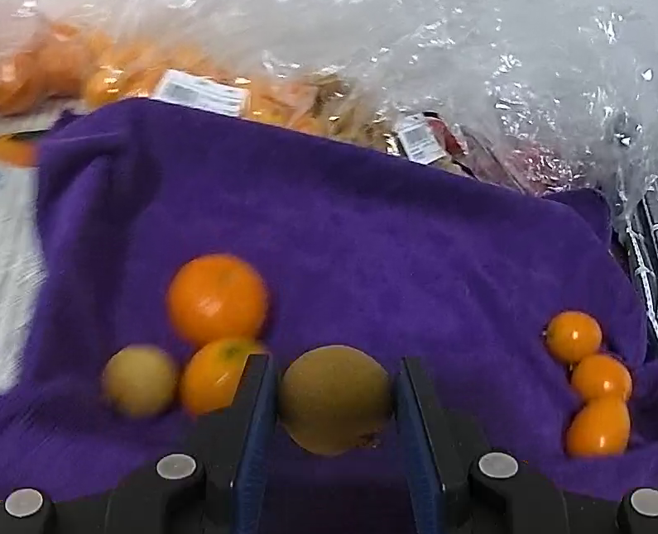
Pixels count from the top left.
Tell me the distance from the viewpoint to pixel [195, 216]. 0.261 m
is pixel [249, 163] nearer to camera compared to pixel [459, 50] Yes
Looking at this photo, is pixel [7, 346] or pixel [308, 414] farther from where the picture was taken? Pixel [7, 346]
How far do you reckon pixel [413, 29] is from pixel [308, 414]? 0.340 m
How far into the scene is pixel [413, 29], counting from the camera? 0.363 m
